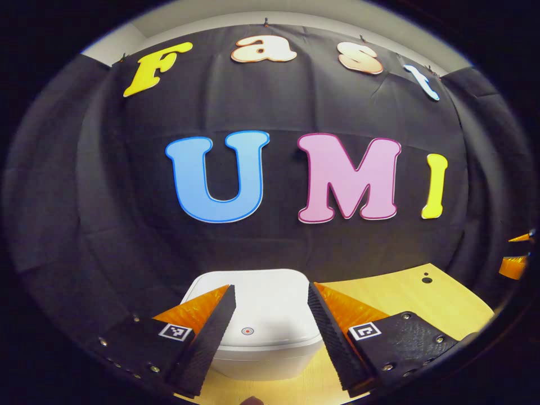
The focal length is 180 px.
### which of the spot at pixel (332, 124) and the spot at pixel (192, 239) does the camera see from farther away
spot at pixel (192, 239)

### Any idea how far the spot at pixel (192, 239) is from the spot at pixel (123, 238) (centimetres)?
32.2

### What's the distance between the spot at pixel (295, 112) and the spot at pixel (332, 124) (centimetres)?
12.1

